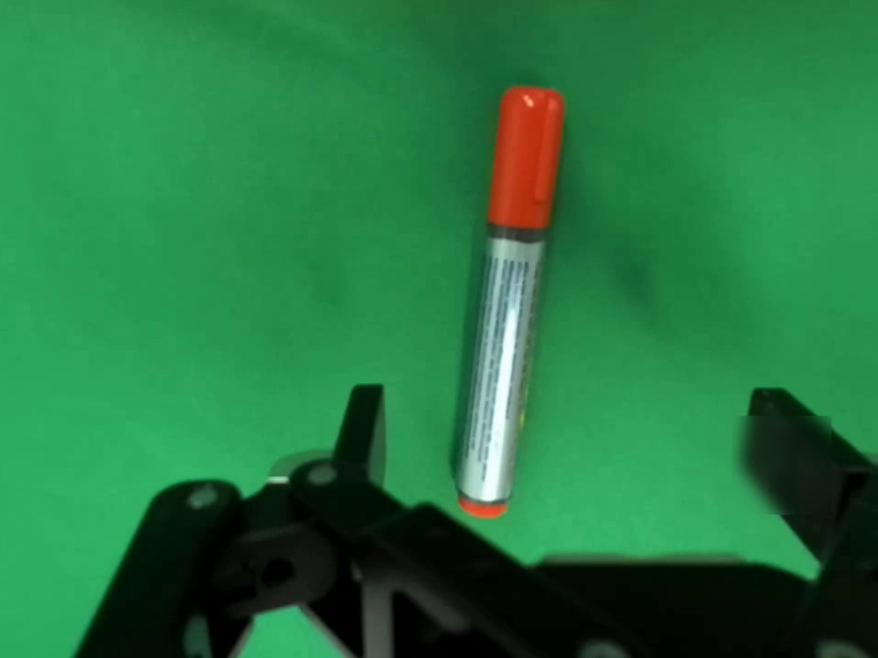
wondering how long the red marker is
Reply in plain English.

Around 0.131 metres, longest side.

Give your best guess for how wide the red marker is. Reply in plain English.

0.017 metres

